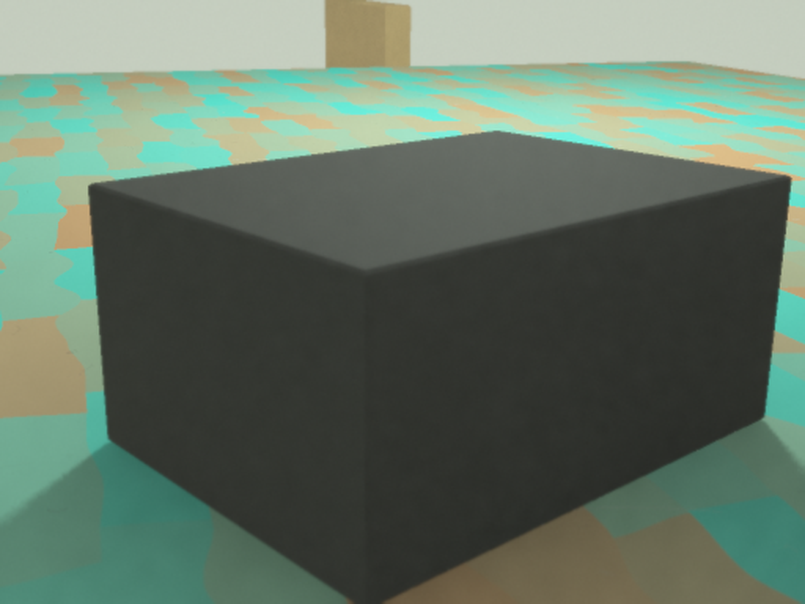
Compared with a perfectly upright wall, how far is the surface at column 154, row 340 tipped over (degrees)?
0
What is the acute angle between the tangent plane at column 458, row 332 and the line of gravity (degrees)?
0
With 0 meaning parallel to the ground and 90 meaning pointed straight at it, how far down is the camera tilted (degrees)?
17
